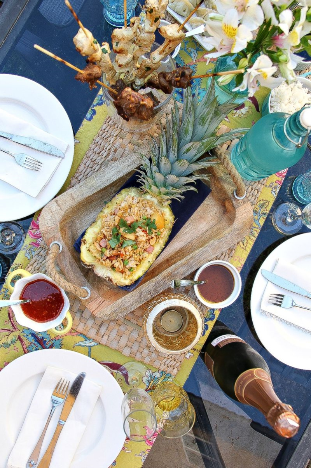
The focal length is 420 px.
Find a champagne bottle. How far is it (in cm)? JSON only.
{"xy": [246, 377], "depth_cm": 84.4}
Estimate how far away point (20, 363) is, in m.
0.900
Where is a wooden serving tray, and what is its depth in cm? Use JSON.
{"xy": [176, 255], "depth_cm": 93.9}
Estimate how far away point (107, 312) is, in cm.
88.1
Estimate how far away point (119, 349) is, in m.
0.935
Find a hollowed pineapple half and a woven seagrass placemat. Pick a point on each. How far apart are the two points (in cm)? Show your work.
Hollowed pineapple half: at (169, 171), depth ≈ 82.9 cm
Woven seagrass placemat: at (133, 321), depth ≈ 94.0 cm
Offset across the image ≈ 32.8 cm
Depth offset = 94.0 − 82.9 = 11.1 cm
Total distance = √(offset across the image² + depth offset²) = √(32.8² + 11.1²) = 34.6 cm
